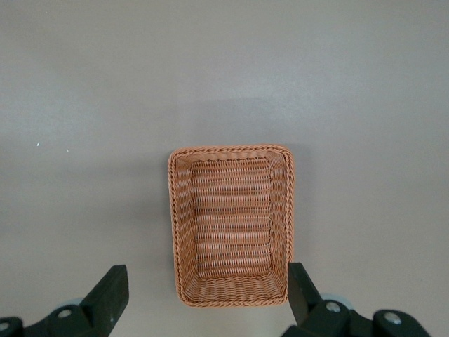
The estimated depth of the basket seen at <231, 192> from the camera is 58.7 cm.
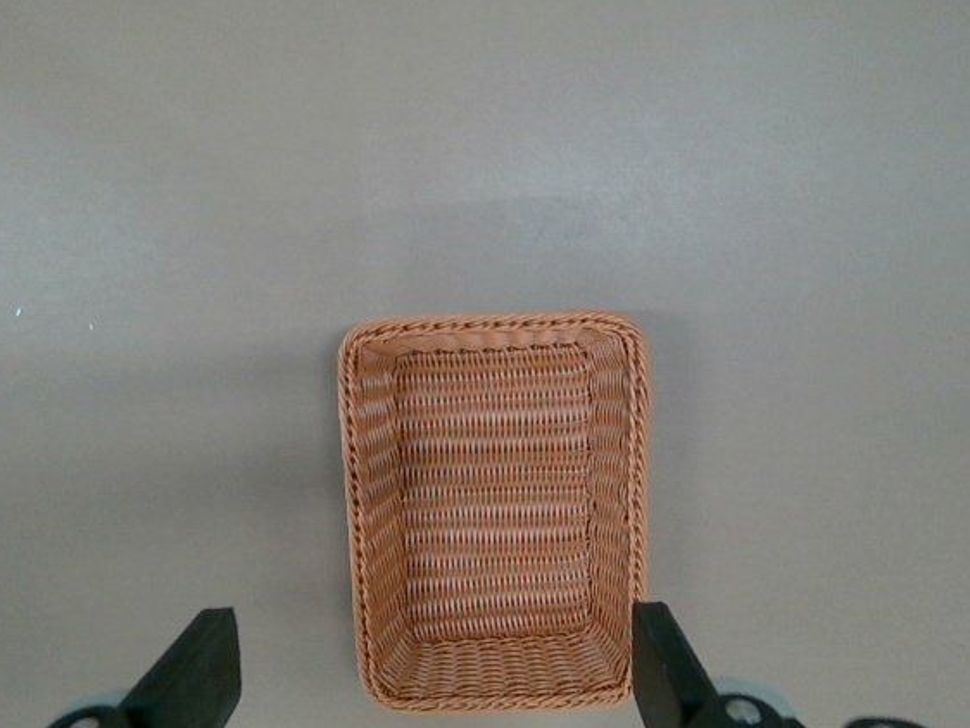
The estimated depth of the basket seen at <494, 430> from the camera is 58.8 cm.
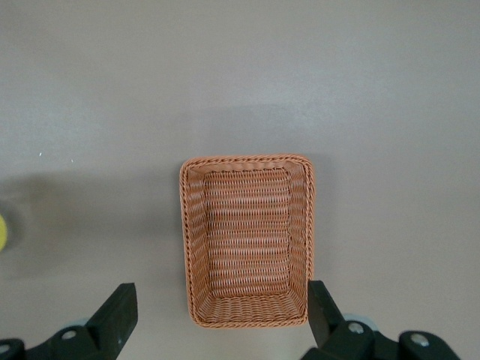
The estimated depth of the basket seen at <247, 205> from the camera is 58.7 cm.
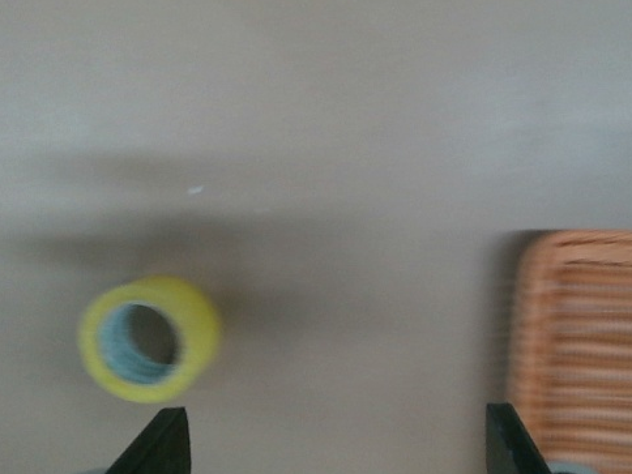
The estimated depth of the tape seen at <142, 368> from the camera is 46.6 cm.
